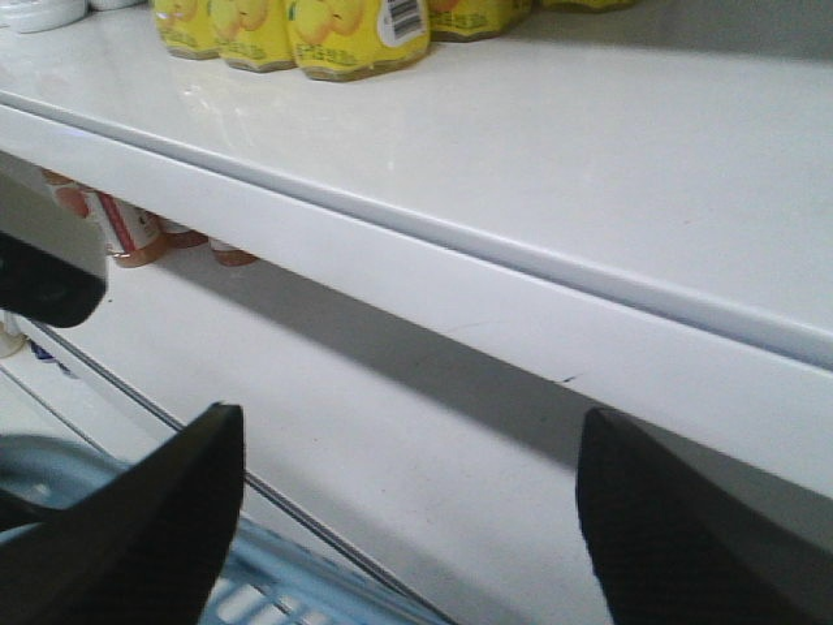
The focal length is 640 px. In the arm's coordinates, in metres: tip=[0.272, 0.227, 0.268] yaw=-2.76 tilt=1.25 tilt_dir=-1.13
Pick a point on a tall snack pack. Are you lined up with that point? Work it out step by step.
Tall snack pack: pixel (345, 39)
Spot straight below the gripper: (427, 497)
Offset right in the picture ~ -0.034 m
Offset up in the picture ~ 0.244 m
Picture right, in the arm's axes = (cos(yaw), sin(yaw)) = (cos(-2.76), sin(-2.76)) = (-0.928, -0.372)
Picture up, in the arm's axes = (-sin(yaw), cos(yaw)) = (0.372, -0.928)
Move = offset right * picture right + offset up * picture up = -0.034 * (-0.928, -0.372) + 0.244 * (0.372, -0.928) = (0.122, -0.214) m
Target = tip + move = (0.272, 0.227) + (0.122, -0.214) = (0.394, 0.013) m
Distance to move = sqrt(0.122**2 + (-0.214)**2) = 0.246 m
Lined up (within 0.02 m)? 0.246 >= 0.02, so no
